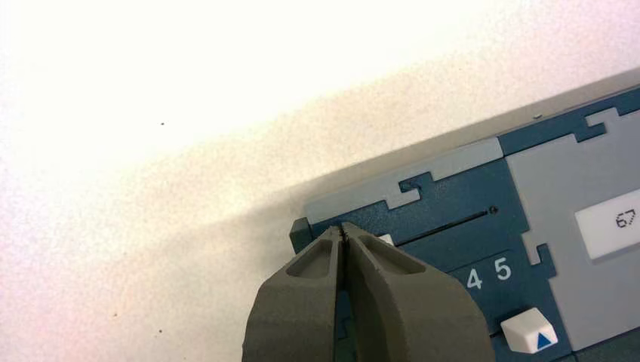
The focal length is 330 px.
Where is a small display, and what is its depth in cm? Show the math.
Position in the image: (613, 225)
Opposite edges: (606, 200), (623, 248)
Size in pixels = √((623 − 606)² + (248 − 200)²) = 51 px
Actual size ≈ 2.5 cm
Distance = focal length × actual size ÷ size in pixels = 330 × 2.5 ÷ 51 = 16.2 cm
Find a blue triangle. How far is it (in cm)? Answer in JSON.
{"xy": [543, 342], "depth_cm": 13.9}
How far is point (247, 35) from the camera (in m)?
0.237
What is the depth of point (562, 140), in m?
0.157
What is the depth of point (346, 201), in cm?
15.1
